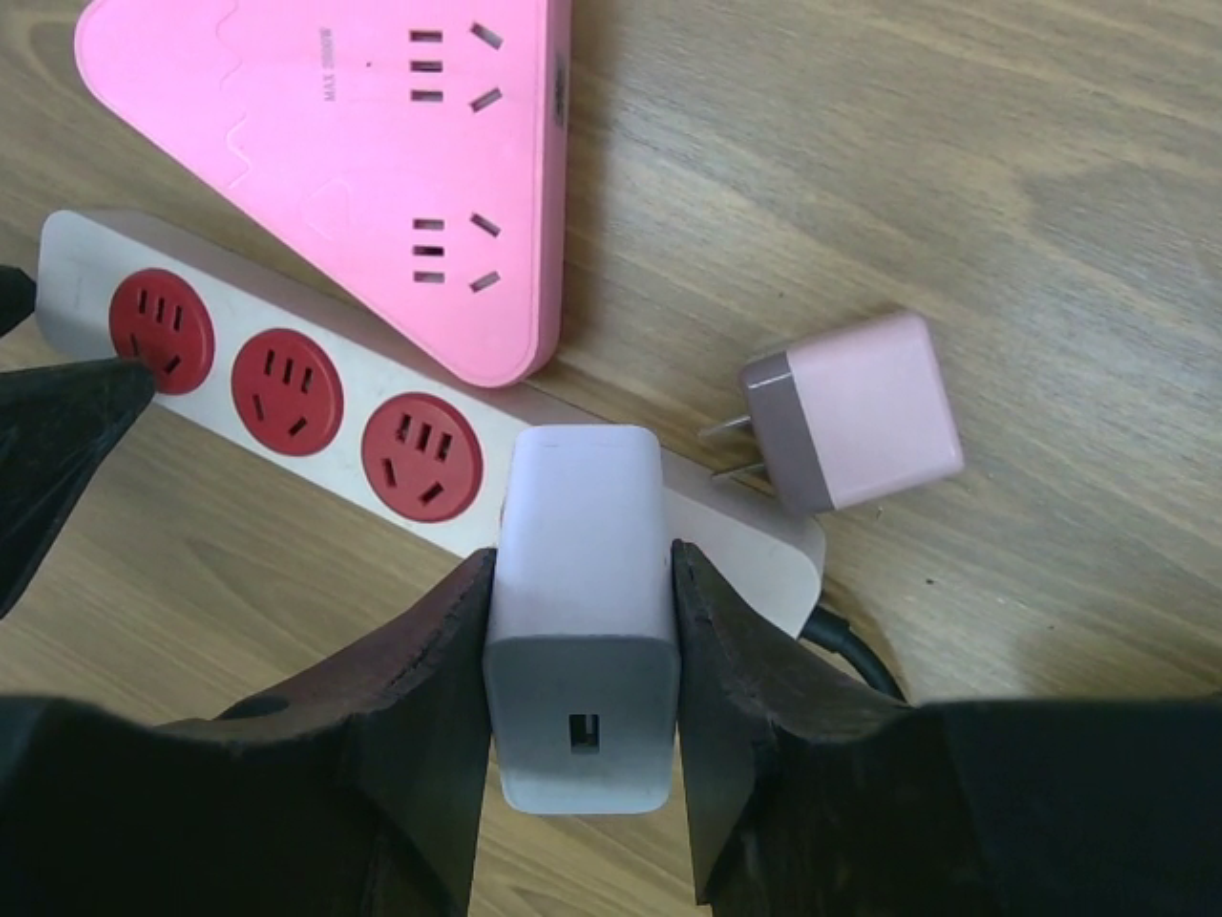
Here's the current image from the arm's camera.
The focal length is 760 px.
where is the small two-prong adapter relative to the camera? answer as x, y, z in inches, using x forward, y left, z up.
[6.9, -2.2, 0.5]
